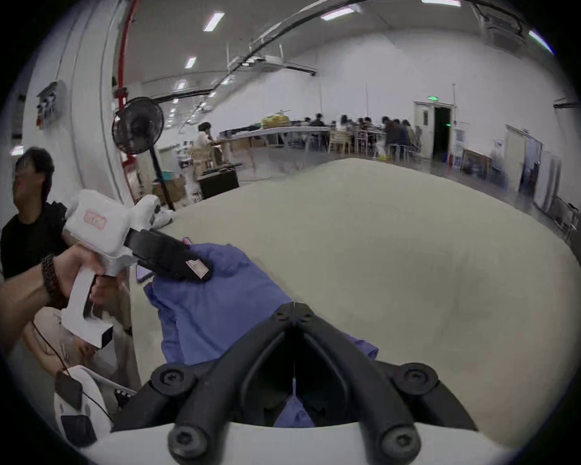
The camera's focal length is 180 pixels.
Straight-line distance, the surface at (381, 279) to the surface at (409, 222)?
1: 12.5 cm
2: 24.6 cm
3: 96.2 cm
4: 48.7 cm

2

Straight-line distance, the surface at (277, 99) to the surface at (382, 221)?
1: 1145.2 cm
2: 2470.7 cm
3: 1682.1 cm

1

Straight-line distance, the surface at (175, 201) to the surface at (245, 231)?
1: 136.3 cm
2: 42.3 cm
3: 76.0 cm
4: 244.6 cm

4

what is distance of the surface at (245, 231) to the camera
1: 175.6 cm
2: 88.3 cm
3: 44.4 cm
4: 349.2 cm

3

